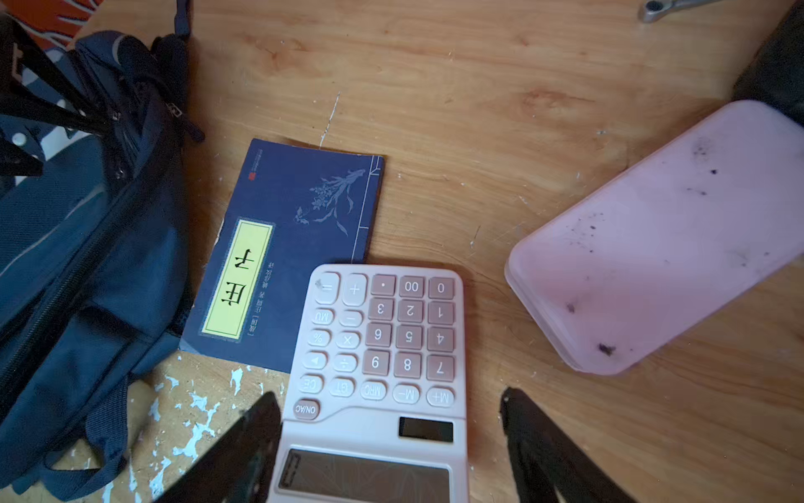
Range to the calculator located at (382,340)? 200 mm
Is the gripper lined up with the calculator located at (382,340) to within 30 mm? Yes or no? no
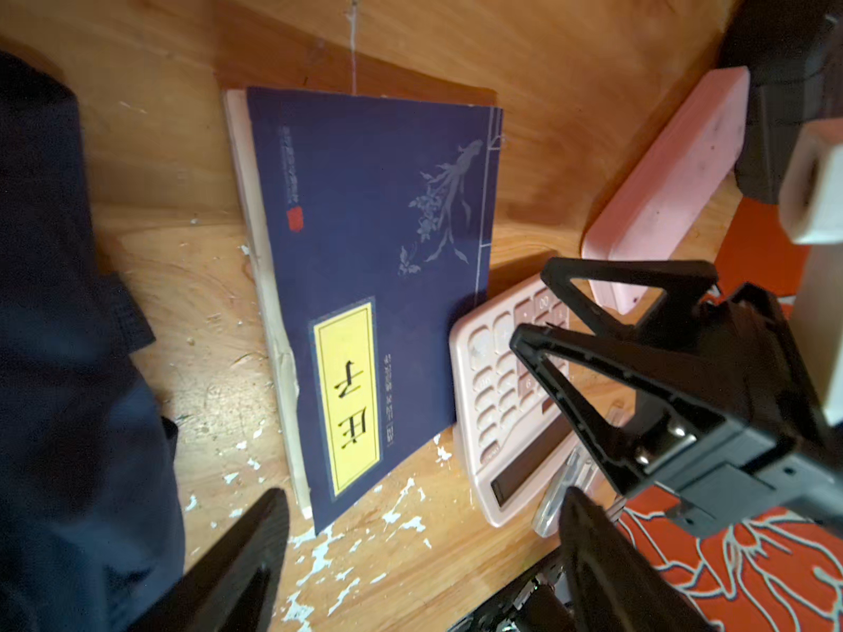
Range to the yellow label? 172 mm
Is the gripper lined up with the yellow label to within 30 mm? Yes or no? no
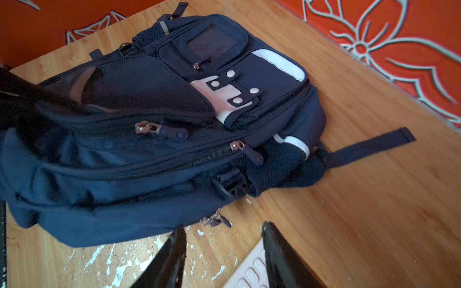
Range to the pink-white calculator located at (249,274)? 200 mm
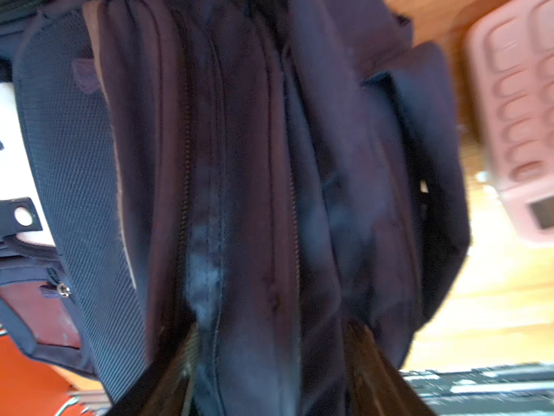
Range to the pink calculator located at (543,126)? 143 mm
